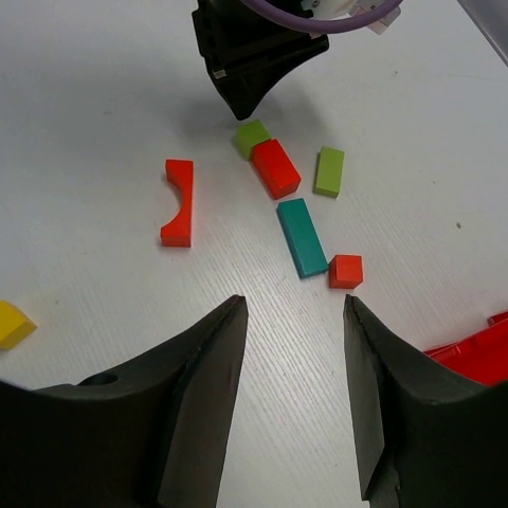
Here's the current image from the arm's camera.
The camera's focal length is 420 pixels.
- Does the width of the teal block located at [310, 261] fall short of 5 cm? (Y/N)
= Y
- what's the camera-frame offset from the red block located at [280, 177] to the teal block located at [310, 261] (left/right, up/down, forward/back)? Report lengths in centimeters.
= right by 2.8, down by 8.0, back by 0.8
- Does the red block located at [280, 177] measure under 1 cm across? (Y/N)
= N
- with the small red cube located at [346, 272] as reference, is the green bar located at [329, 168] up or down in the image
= up
